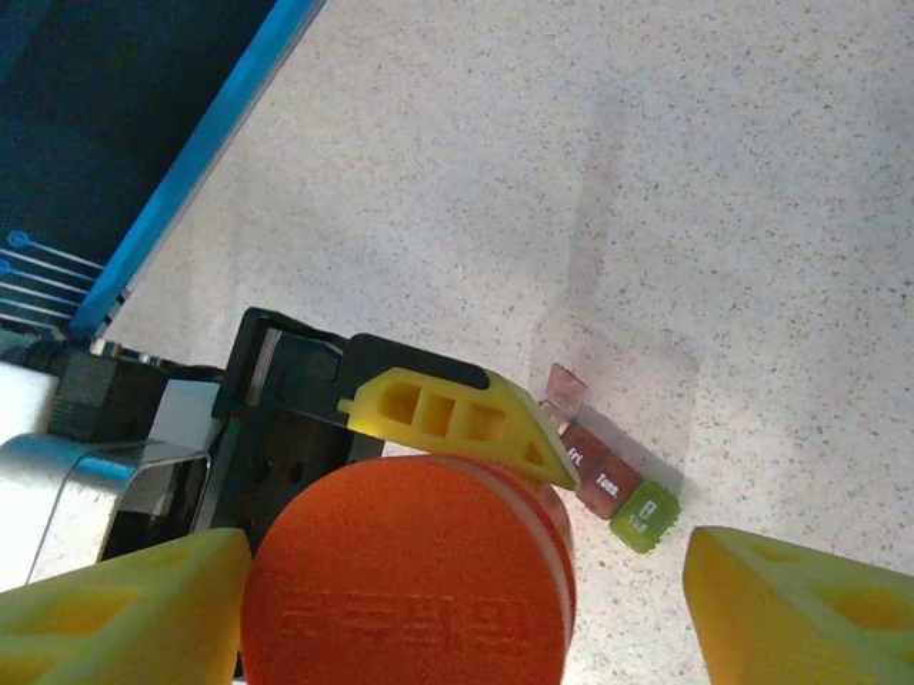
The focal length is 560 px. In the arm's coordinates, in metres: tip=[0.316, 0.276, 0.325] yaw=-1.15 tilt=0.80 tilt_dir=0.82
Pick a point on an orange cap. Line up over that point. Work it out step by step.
Orange cap: pixel (416, 585)
Spot straight below the gripper: (467, 555)
Offset right in the picture ≈ -0.002 m
Offset up in the picture ≈ -0.002 m
Picture right, in the arm's axes = (cos(yaw), sin(yaw)) = (cos(-1.15), sin(-1.15)) = (0.408, -0.913)
Picture up, in the arm's axes = (-sin(yaw), cos(yaw)) = (0.913, 0.408)
Move = offset right × picture right + offset up × picture up = -0.002 × (0.408, -0.913) + (-0.002) × (0.913, 0.408) = (-0.003, 0.001) m
Goal = tip + move = (0.316, 0.276) + (-0.003, 0.001) = (0.313, 0.277) m
Length of the move = √((-0.003)² + 0.001²) = 0.003 m
Lined up before the move (within 0.02 m)? 0.003 < 0.02, so yes
